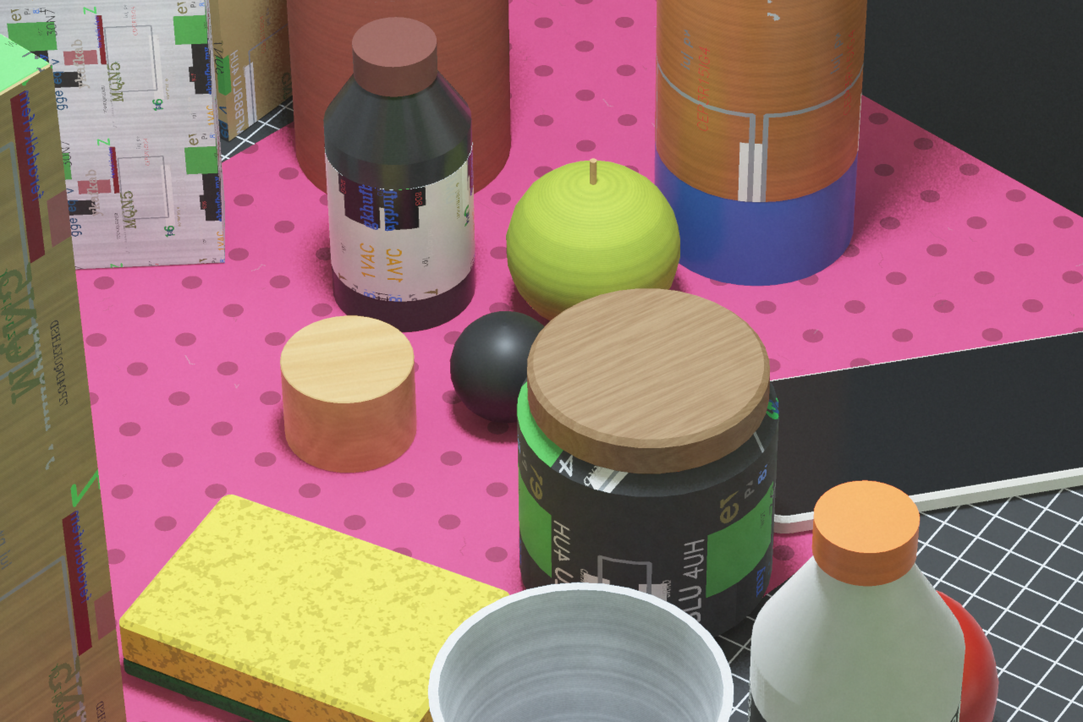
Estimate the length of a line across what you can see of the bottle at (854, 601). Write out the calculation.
Real size ~ 5.1 cm
Opposite edges: (767, 601), (943, 601)
Size in pixels = 943 - 767 = 176 px
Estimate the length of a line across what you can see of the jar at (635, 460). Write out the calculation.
Real size ~ 8.5 cm
Opposite edges: (517, 455), (776, 466)
Size in pixels = sqrt((776 - 517)**2 + (466 - 455)**2) = 259 px
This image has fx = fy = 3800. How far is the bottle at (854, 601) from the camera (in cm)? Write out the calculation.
Depth = focal length * real size / size in pixels = 3800 * 5.1 / 176 = 110.1 cm
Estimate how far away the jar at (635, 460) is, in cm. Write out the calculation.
Depth = focal length * real size / size in pixels = 3800 * 8.5 / 259 = 124.7 cm
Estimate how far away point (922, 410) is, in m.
1.348
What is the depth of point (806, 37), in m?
1.343
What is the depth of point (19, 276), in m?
1.081
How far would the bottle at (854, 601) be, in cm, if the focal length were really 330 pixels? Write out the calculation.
Depth = focal length * real size / size in pixels = 330 * 5.1 / 176 = 9.6 cm
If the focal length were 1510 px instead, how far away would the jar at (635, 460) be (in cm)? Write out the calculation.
Depth = focal length * real size / size in pixels = 1510 * 8.5 / 259 = 49.6 cm
